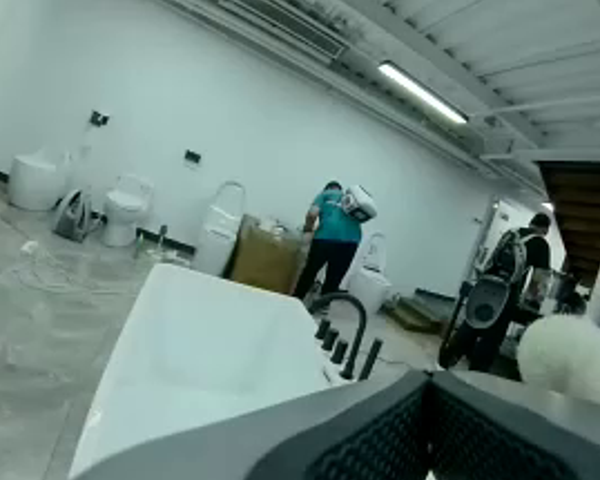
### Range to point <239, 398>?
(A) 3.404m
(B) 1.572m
B

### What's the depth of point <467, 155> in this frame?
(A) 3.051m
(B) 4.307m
B

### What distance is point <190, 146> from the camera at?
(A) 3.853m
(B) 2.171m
A

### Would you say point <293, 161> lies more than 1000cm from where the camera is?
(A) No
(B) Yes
A

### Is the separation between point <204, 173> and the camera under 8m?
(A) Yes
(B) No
A

